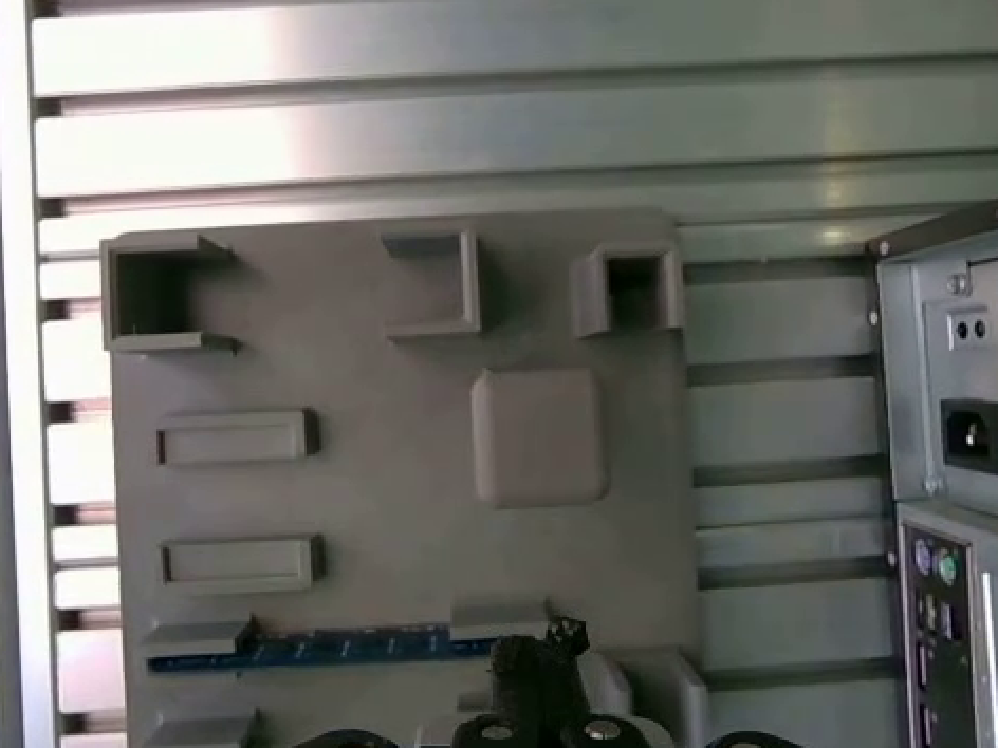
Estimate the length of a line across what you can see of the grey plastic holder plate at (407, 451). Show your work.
Real span: about 21.5 cm
Edge pixels: (120, 511), (688, 478)
Span in the image = sqrt((688 - 120)^2 + (511 - 478)^2) = 569 px
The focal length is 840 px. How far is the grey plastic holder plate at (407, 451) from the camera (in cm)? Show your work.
Distance from the camera = focal length * real span / span in the image = 840 * 21.5 / 569 = 31.7 cm
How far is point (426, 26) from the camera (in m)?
0.329
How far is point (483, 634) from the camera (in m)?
0.291
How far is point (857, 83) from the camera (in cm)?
33.2
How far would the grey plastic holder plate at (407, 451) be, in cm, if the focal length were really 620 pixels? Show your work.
Distance from the camera = focal length * real span / span in the image = 620 * 21.5 / 569 = 23.4 cm
